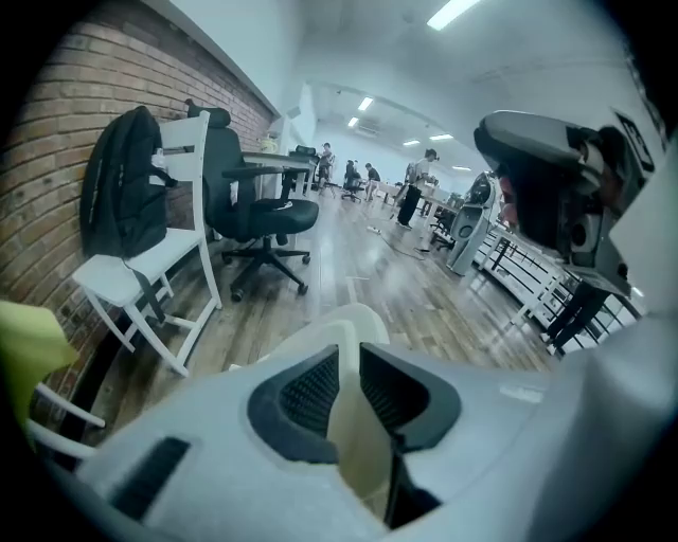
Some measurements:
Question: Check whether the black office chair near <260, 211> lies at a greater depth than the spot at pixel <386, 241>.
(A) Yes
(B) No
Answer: (B)

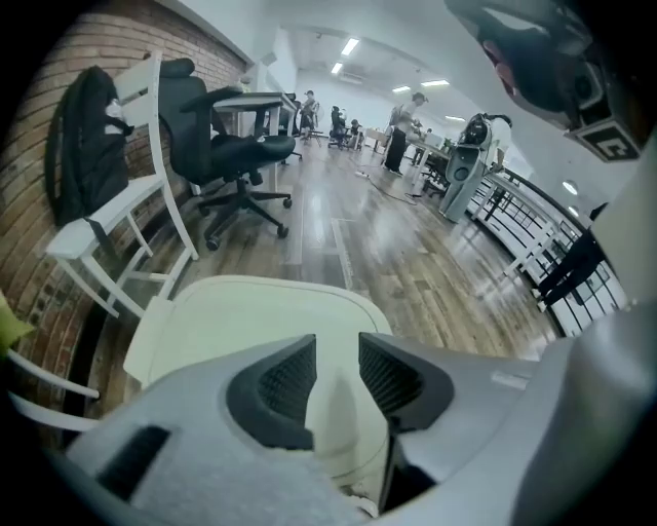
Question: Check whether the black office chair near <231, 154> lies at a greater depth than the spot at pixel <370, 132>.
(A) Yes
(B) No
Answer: (B)

